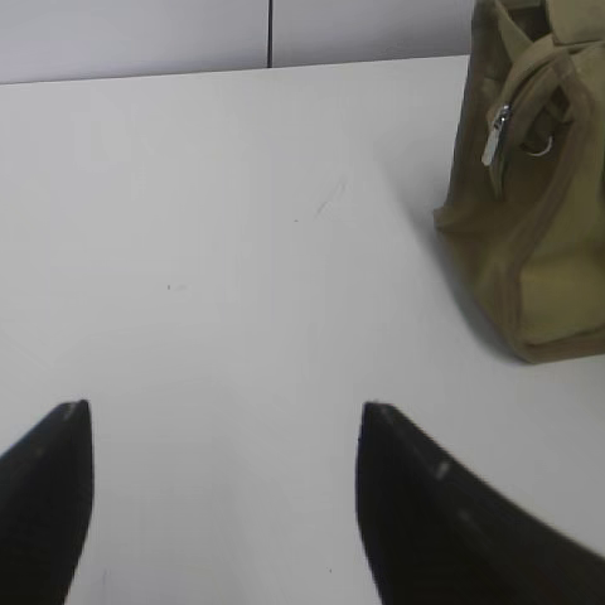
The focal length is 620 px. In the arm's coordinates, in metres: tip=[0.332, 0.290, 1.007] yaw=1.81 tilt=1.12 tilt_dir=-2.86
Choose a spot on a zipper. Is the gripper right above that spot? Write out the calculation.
Zipper: at (511, 106)
Spot straight below the gripper: below the image
Offset right in the image ≈ 0.162 m
Offset up in the image ≈ 0.267 m
Image right, in the arm's axes = (cos(yaw), sin(yaw)) = (cos(1.81), sin(1.81)) = (-0.237, 0.972)
Image up, in the arm's axes = (-sin(yaw), cos(yaw)) = (-0.972, -0.237)
Move = offset right * image right + offset up * image up = 0.162 * (-0.237, 0.972) + 0.267 * (-0.972, -0.237) = (-0.298, 0.094) m
Target = tip + move = (0.332, 0.290) + (-0.298, 0.094) = (0.034, 0.384) m
Length of the move = sqrt((-0.298)^2 + 0.094^2) = 0.312 m
Lined up (within 0.02 m)? 0.312 >= 0.02, so no
